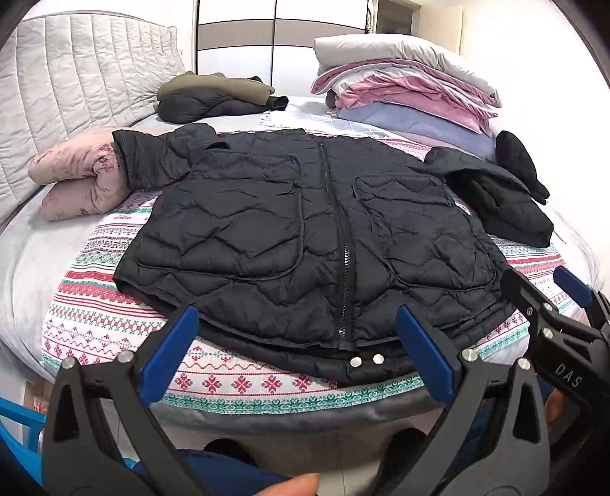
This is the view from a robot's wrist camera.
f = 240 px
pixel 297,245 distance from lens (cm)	25.3
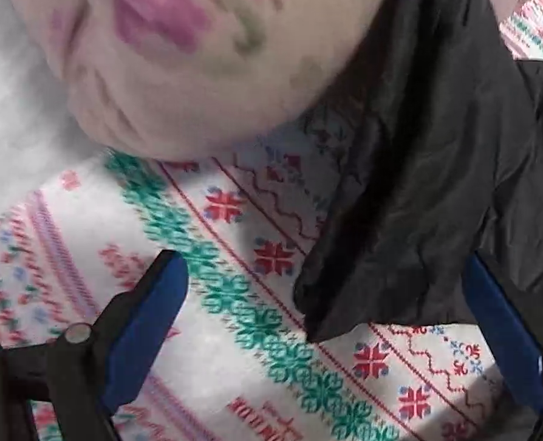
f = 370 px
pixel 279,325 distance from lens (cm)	12.8
